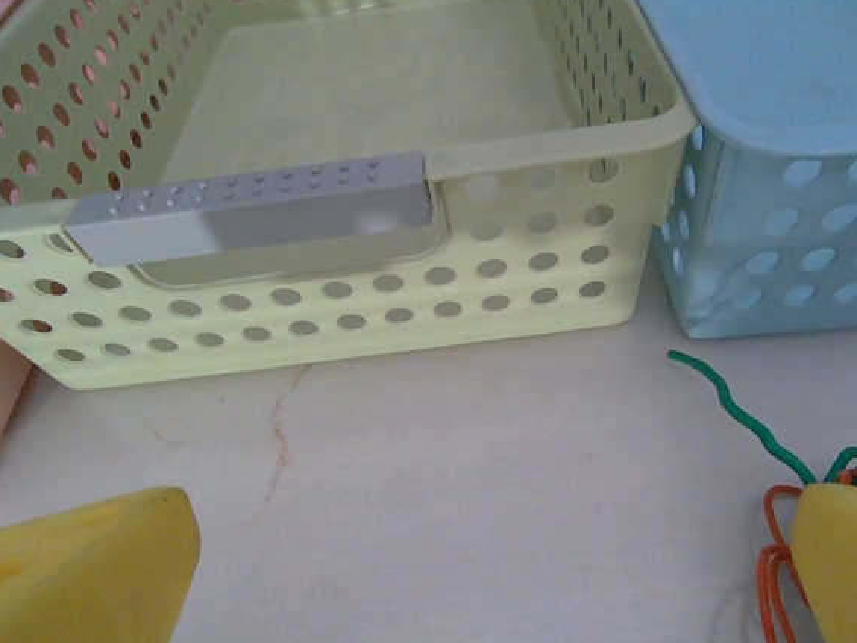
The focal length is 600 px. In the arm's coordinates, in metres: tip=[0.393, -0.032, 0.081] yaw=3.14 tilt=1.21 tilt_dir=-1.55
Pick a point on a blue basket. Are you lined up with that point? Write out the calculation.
Blue basket: pixel (813, 44)
Going straight down, the gripper lands at: (515, 631)
Error right in the image ≈ 0.160 m
Error up in the image ≈ 0.252 m
Image right, in the arm's axes = (cos(yaw), sin(yaw)) = (cos(3.14), sin(3.14)) = (-1.000, 0.002)
Image up, in the arm's axes = (-sin(yaw), cos(yaw)) = (-0.002, -1.000)
Move = error right * image right + error up * image up = 0.160 * (-1.000, 0.002) + 0.252 * (-0.002, -1.000) = (-0.161, -0.252) m
Target = tip + move = (0.393, -0.032) + (-0.161, -0.252) = (0.232, -0.284) m
Distance to move = sqrt((-0.161)^2 + (-0.252)^2) = 0.299 m
Lined up (within 0.02 m)? 0.299 >= 0.02, so no
